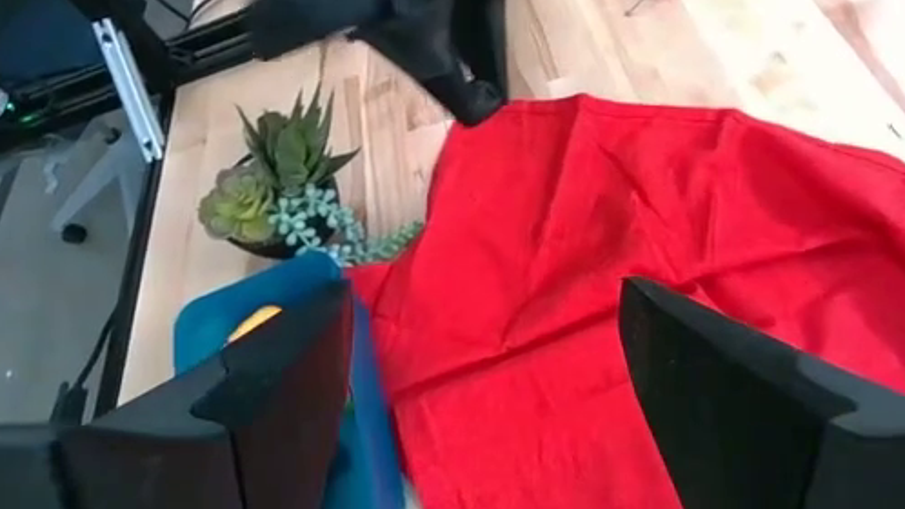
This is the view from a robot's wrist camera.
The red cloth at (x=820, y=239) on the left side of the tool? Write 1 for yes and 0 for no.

0

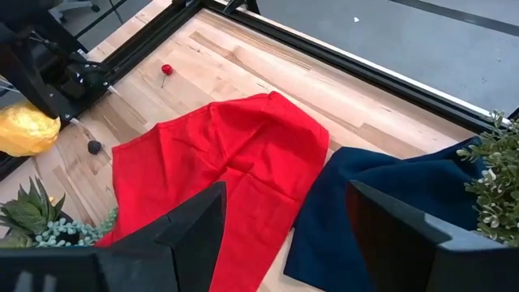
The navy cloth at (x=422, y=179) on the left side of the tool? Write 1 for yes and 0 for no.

0

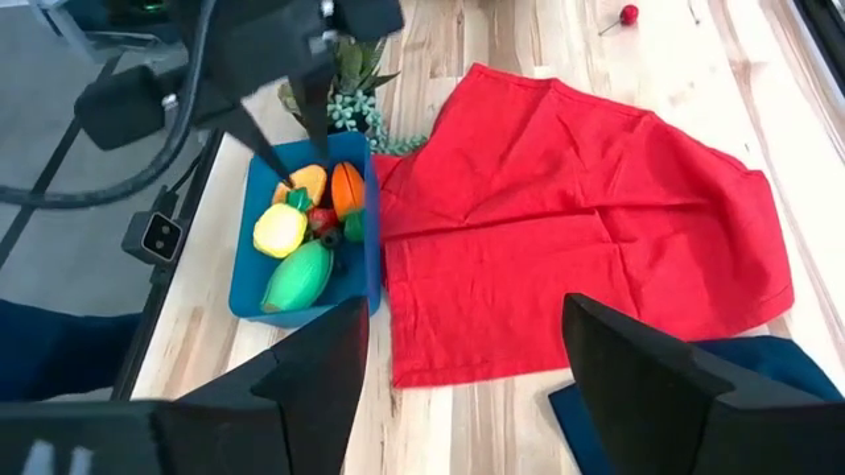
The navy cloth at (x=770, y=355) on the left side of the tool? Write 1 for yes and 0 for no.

0

